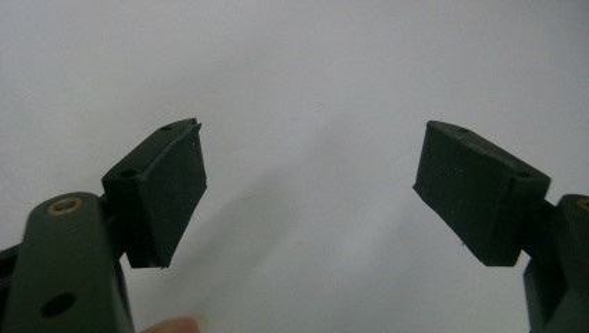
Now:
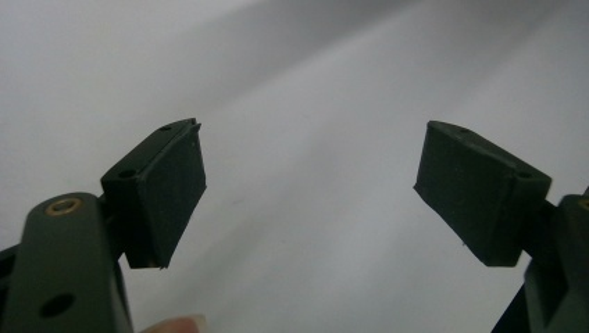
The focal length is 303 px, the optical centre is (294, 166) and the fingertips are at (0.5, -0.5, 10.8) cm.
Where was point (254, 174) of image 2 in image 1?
[263, 168]
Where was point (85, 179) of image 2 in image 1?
[75, 174]
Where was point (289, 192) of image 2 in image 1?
[300, 188]
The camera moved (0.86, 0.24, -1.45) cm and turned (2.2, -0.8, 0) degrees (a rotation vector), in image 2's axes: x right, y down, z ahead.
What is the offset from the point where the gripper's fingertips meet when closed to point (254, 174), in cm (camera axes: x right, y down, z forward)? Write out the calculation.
Match in image 1: (263, 168)
Lens distortion: small
Without the rotation = (263, 168) rotated by (-2.2, 0.8, 0) degrees = (267, 180)
Parallax in x = 267 - 254 = 13 px
Pixels from centre = 267 - 294 = -27 px
Depth = (focal length × move right - pixels from centre × move ahead) / parallax = (303 × 0.86 - (-27) × (-1.45)) / 13 = (260.58 - 39.15) / 13 = 221.43 / 13 = 17.0 cm
Right of the camera = (x - centre x) × depth / focal length = (254 - 294) × 17.0 / 303 = -2.2 cm
Down from the camera = (y - centre y) × depth / focal length = (174 - 166) × 17.0 / 303 = 0.4 cm
From the fingertips = (right, down, depth) - fingertips = (-2.2, 0.4, 17.0) - (0.5, -0.5, 10.8) = (-2.7, 0.9, 6.2) cm
Between the fingers? no
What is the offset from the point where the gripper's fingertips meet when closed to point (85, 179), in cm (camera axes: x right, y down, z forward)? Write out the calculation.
Match in image 1: (75, 174)
Lens distortion: small
Without the rotation = (75, 174) rotated by (-2.2, 0.8, 0) degrees = (81, 186)
Parallax in y = 186 - 179 = 7 px, too small to triangulate
Depth by eye ≈ 14.7 cm
Right of the camera ≈ -10.3 cm
Down from the camera ≈ 0.6 cm
From the fingertips = (right, down, depth) - fingertips = (-10.3, 0.6, 14.7) - (0.5, -0.5, 10.8) = (-10.8, 1.1, 3.9) cm
Between the fingers? no
